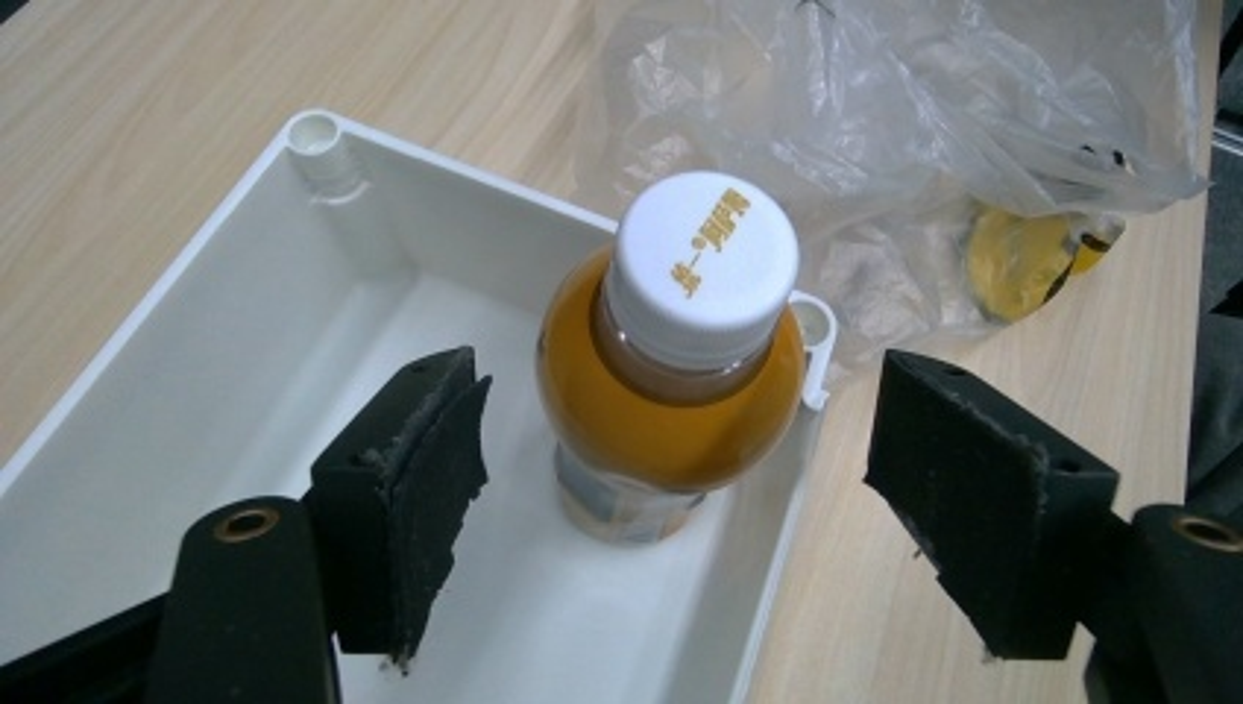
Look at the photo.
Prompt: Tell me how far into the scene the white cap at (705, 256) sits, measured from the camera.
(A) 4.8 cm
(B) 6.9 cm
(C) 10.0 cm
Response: C

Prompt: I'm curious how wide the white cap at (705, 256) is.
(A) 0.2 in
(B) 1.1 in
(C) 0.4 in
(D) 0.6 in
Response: B

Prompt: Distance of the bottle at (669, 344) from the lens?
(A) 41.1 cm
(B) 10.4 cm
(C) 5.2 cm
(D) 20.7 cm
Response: B

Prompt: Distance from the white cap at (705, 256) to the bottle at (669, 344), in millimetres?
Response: 15 mm

